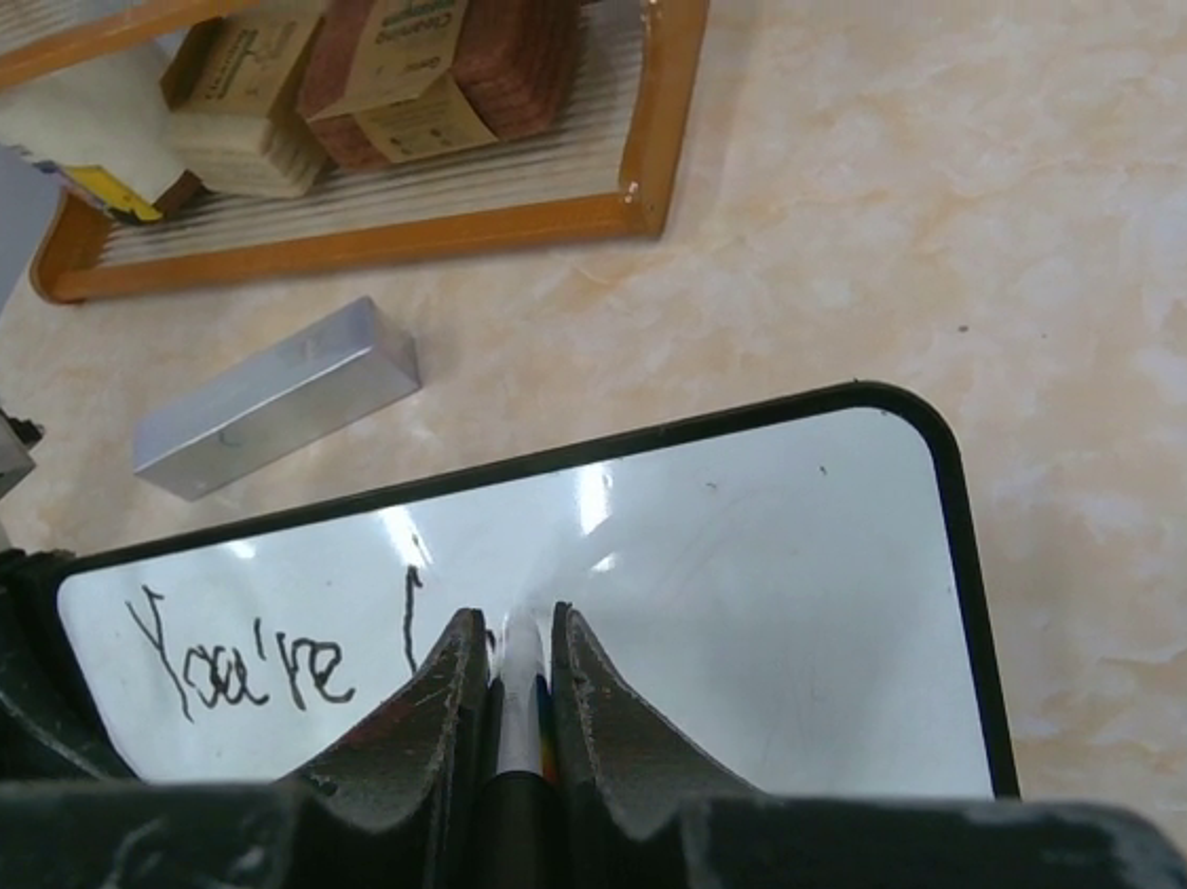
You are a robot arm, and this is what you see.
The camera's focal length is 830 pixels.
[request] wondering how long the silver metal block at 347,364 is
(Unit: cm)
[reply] Approx. 17.2 cm
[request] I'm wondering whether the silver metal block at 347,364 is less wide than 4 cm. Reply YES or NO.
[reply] NO
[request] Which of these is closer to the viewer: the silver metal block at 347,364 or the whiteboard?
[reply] The whiteboard
